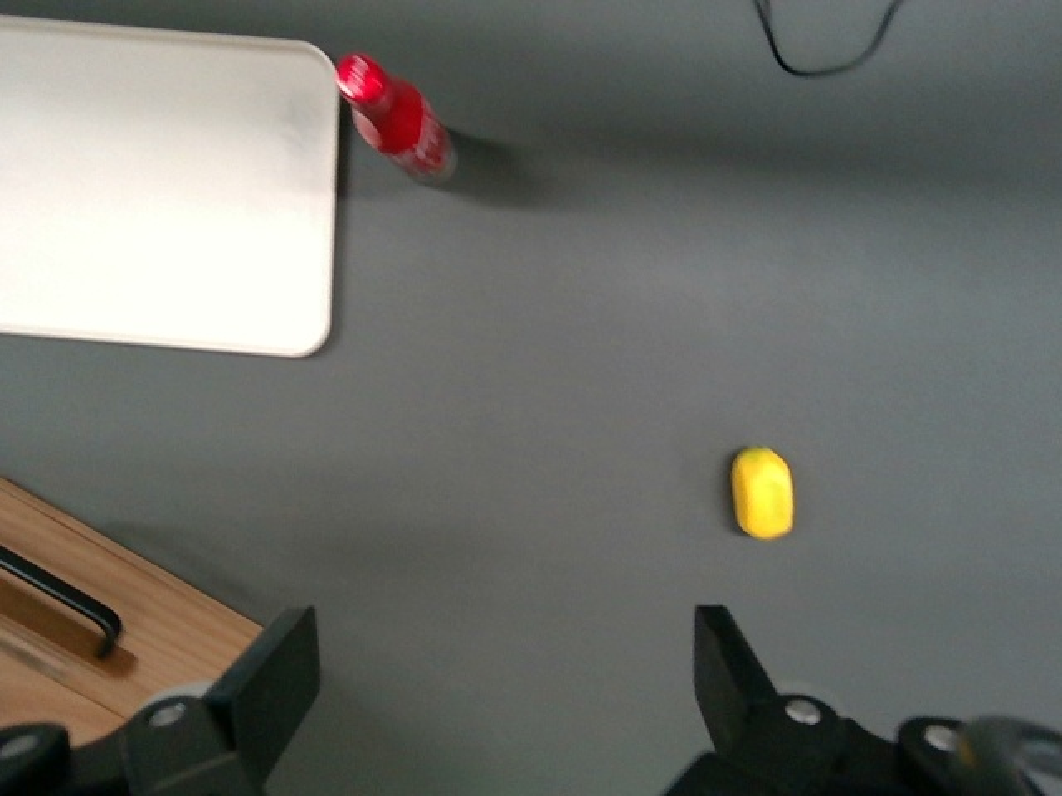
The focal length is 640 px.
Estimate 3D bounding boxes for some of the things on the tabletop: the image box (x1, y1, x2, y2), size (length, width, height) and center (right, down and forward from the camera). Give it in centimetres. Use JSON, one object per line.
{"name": "red bottle", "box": [337, 53, 456, 182], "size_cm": [4.7, 4.4, 18.1], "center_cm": [-8.8, -19.2, 46.7]}
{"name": "yellow block", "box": [732, 448, 793, 539], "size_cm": [7.6, 4.5, 4.5], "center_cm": [20.1, 8.3, 56.2]}

